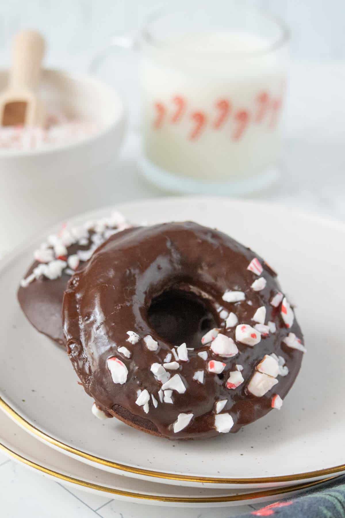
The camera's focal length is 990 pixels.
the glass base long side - 6.6 centimetres
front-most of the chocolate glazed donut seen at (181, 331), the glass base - The chocolate glazed donut
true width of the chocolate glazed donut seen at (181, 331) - 8.5 centimetres
